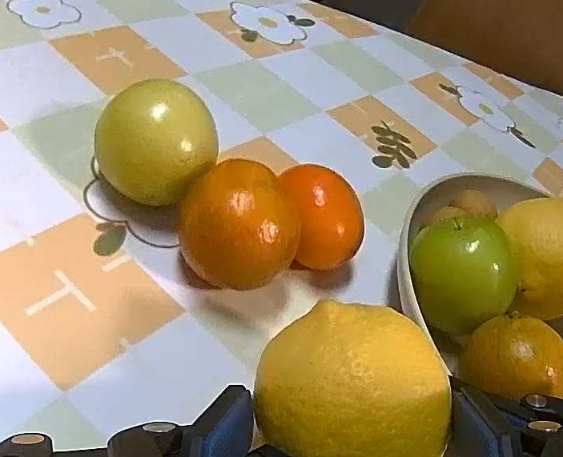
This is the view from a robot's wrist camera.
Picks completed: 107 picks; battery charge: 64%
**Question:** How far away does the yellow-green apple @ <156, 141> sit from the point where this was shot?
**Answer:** 0.210 m

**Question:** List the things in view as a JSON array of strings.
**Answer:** ["yellow lemon in the gripper", "pale yellow-green round fruit", "orange round fruit", "red-orange round fruit", "pale bowl", "green fruit in the bowl", "yellow fruit in the bowl", "brownish-orange fruit in the bowl", "small tan items in the bowl", "checked tablecloth with flowers", "black gripper fingers"]

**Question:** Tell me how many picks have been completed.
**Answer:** 107 picks have been completed.

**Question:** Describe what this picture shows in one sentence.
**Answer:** A gripper holds a yellow lemon over a table with a checked, flowered cloth, where three round fruits sit beside a bowl of more fruit.

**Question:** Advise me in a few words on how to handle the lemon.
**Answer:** Grip its sides firmly without squeezing hard.

